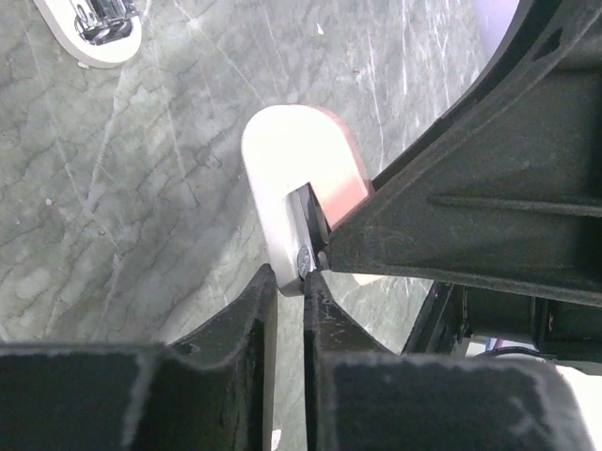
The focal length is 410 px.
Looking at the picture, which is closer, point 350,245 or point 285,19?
point 350,245

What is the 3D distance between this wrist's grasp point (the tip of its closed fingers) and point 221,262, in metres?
0.043

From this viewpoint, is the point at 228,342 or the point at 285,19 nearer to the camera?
the point at 228,342

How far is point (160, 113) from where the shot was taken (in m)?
0.157

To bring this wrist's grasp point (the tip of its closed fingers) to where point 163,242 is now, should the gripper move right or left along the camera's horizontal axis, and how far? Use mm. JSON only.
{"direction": "left", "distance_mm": 50}

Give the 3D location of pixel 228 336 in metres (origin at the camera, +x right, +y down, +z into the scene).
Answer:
(-0.015, 0.023, 0.084)

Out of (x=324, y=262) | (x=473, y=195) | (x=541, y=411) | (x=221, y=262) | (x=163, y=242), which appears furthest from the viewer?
(x=221, y=262)

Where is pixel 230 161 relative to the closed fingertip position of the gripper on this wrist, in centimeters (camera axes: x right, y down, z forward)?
(-2.8, -4.7, 3.2)

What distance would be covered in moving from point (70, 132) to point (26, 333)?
65 millimetres

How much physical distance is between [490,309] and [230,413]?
12.50 inches

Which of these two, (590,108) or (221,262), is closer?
(590,108)

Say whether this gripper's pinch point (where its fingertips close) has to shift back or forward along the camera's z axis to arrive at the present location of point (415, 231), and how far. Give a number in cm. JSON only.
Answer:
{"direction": "back", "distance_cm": 3.1}

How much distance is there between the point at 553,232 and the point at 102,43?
14.8cm

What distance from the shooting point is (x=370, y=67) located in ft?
0.871

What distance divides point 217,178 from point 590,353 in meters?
0.260

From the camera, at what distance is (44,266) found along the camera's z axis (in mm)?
128

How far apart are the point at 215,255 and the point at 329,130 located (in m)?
0.082

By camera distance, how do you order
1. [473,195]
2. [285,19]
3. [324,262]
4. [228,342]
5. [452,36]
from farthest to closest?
[452,36]
[285,19]
[324,262]
[473,195]
[228,342]

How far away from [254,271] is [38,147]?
9.9 centimetres

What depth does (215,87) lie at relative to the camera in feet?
0.577

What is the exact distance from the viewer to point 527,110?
3.99 inches

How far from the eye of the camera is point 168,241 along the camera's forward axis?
159 mm

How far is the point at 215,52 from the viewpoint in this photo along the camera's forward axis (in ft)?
0.578

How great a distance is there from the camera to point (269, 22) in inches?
7.85

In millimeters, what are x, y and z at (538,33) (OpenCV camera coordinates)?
(68, -55, 113)

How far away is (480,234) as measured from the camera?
11.3 centimetres

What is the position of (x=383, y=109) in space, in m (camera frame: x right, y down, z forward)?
(0.056, -0.079, 0.277)
